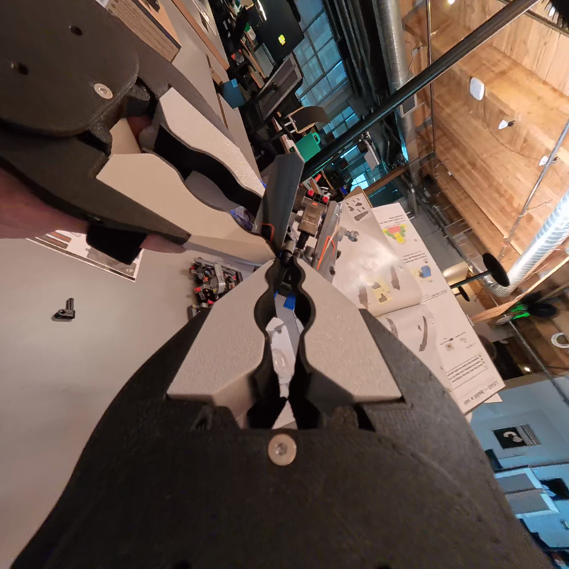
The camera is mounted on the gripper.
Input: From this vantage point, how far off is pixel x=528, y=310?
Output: That's 4930 millimetres.
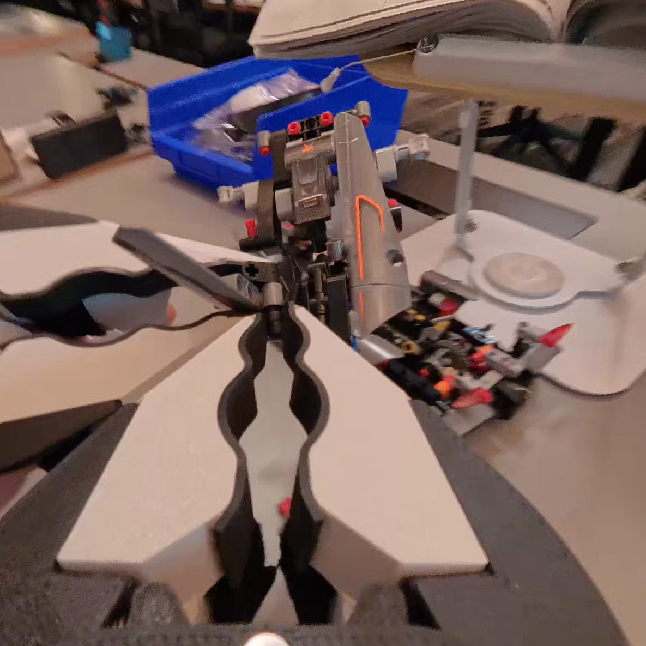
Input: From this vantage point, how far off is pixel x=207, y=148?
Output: That's 540 millimetres.
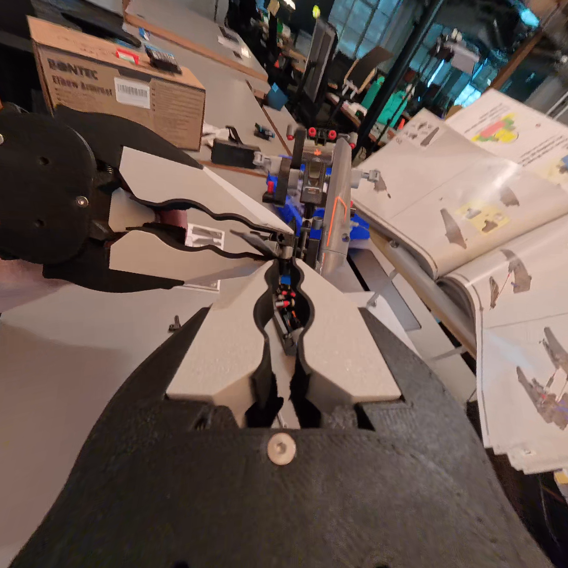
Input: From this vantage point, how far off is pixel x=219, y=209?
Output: That's 138 millimetres.
